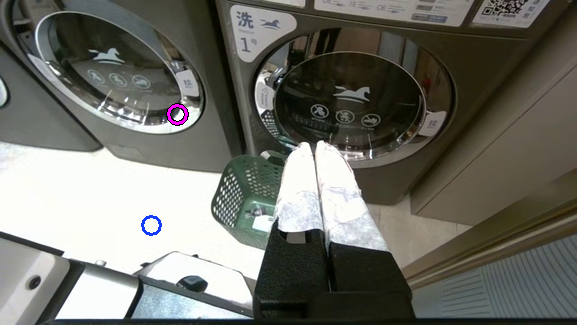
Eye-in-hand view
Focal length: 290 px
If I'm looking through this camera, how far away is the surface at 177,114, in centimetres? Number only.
98

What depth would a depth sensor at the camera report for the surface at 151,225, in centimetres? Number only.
122

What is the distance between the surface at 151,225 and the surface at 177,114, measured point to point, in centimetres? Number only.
53

